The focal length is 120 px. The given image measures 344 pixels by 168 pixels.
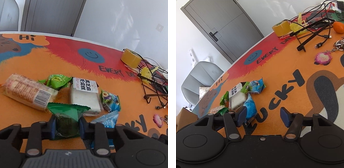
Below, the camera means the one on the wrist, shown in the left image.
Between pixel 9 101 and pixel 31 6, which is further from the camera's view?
pixel 31 6

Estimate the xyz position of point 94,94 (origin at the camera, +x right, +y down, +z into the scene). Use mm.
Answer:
(17, 17, 194)

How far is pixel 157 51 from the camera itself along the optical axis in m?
0.662

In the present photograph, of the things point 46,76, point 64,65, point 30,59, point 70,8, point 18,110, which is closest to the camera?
point 18,110

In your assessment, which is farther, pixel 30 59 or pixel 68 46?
pixel 68 46

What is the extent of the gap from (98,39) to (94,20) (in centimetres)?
27.6

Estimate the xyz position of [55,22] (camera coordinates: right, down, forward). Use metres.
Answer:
(-0.402, -0.931, 1.569)

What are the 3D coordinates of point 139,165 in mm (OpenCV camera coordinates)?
(30, 41, 45)

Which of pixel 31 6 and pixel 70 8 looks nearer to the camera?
pixel 31 6

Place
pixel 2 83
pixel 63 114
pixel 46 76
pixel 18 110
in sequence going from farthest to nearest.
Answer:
1. pixel 46 76
2. pixel 2 83
3. pixel 18 110
4. pixel 63 114

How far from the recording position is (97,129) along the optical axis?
3.61 inches

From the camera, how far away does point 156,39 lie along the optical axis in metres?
0.660

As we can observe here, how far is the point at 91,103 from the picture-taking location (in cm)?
18.4

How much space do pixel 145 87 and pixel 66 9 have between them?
1.637 metres

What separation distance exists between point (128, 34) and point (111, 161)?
3.333ft

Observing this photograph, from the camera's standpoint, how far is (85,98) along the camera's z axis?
184 millimetres

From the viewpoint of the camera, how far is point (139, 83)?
36.7 cm

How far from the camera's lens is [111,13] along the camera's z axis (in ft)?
3.401

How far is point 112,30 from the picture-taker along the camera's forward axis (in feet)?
3.446

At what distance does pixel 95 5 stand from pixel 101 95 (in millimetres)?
1476

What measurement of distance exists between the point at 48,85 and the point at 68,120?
7.7 centimetres

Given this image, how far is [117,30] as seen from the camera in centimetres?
99.8

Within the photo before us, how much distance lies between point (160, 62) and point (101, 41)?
70.0cm
